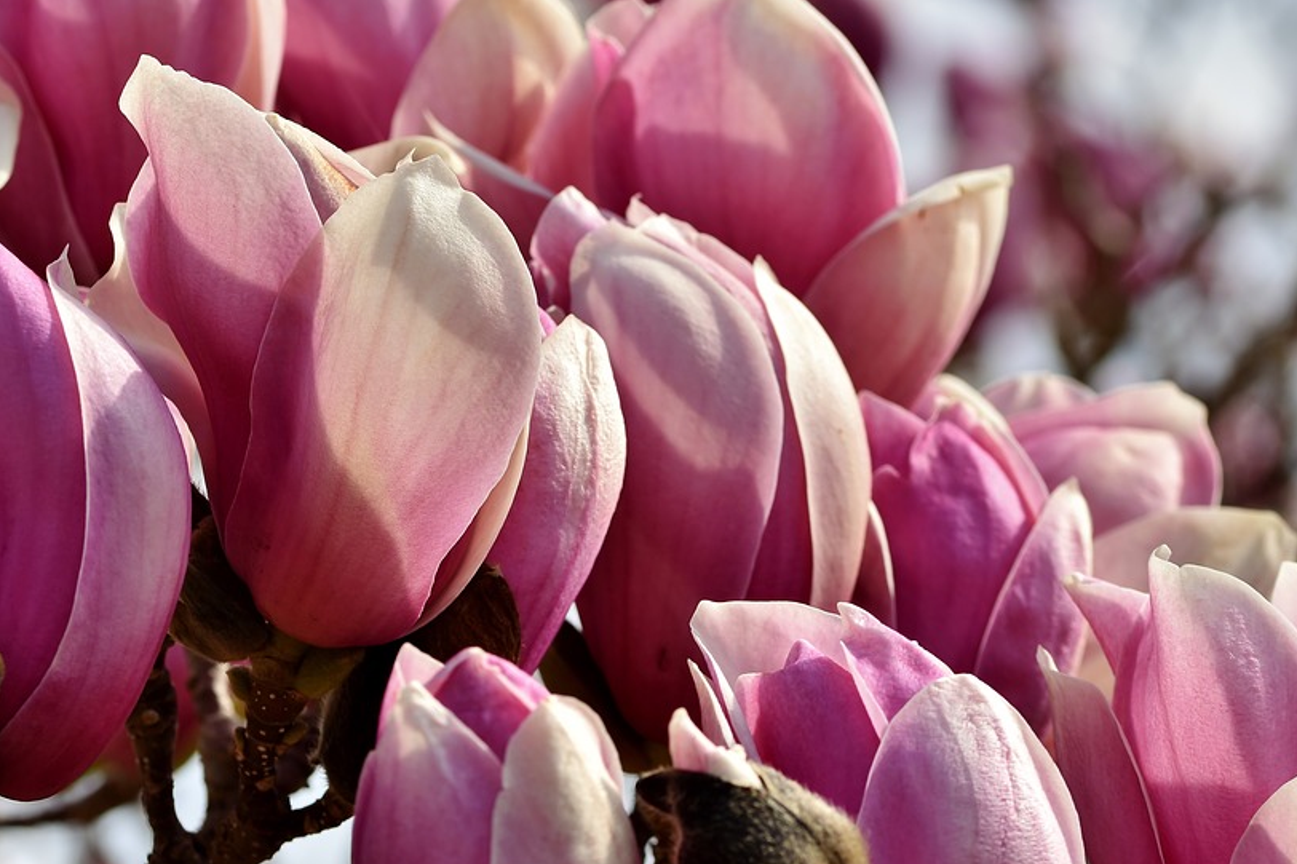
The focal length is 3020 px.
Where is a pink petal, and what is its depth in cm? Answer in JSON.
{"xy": [107, 567], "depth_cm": 40.4}
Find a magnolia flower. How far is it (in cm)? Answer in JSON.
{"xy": [334, 358], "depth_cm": 41.3}
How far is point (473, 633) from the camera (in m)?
0.441
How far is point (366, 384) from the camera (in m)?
0.412
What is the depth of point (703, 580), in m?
0.463
